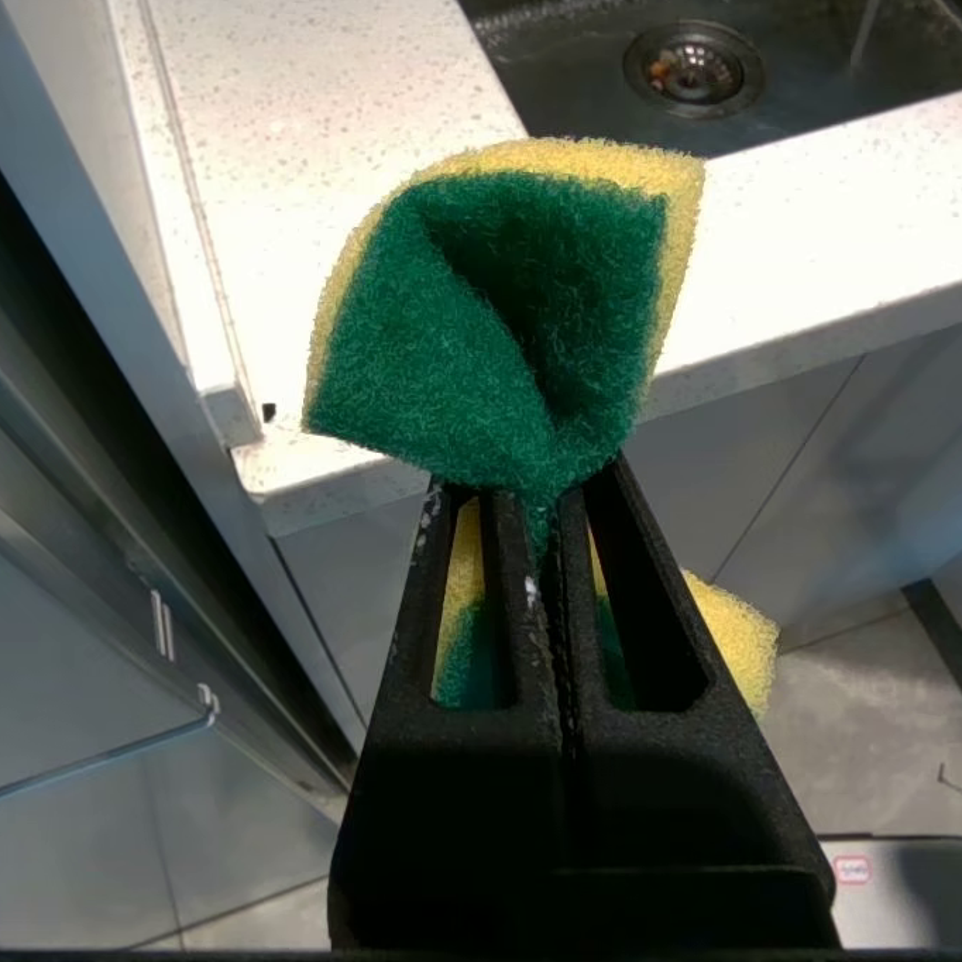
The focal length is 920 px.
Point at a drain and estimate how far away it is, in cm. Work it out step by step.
Pixel: (691, 61)
Edge pixels: (624, 69), (765, 69)
Size in pixels = 765 − 624 = 141 px
True size ≈ 12.0 cm
Depth = focal length × true size ÷ size in pixels = 920 × 12.0 ÷ 141 = 78.3 cm
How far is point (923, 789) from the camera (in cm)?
111.2
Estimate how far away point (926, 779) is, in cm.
111.7
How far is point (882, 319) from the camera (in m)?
0.383
